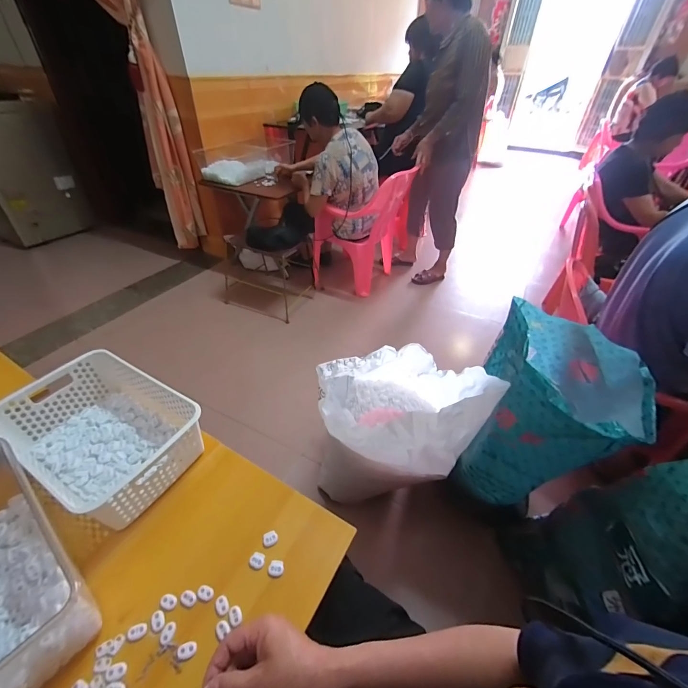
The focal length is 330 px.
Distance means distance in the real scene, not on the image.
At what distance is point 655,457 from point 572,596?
16.77 inches

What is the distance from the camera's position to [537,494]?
1.105 meters

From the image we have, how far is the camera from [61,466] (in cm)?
57.1

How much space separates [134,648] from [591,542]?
0.839 m

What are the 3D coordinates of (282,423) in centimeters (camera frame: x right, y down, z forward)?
(-25.9, 33.6, 141.1)

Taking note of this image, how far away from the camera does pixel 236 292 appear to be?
182.4 cm

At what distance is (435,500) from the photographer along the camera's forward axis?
3.299ft

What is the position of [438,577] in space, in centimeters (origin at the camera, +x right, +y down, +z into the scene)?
(26.4, 64.9, 92.2)

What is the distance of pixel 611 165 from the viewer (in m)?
1.598

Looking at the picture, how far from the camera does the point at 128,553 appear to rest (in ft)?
1.633

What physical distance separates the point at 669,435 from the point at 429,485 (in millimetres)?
605

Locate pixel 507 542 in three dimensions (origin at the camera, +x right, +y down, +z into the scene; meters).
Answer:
(0.437, 0.531, 0.889)

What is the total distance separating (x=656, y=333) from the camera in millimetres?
750

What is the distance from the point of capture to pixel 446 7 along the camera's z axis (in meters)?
1.382

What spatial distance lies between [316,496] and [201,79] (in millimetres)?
2086

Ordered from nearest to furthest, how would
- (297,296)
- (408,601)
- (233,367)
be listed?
(408,601) → (233,367) → (297,296)

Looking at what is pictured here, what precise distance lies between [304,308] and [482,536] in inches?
52.24

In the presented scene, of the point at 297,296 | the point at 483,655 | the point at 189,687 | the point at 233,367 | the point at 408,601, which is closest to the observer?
the point at 483,655

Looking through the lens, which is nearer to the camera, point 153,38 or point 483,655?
point 483,655

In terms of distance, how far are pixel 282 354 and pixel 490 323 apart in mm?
1142

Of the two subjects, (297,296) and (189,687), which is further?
(297,296)

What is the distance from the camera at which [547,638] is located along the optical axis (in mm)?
288

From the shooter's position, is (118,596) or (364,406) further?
(364,406)
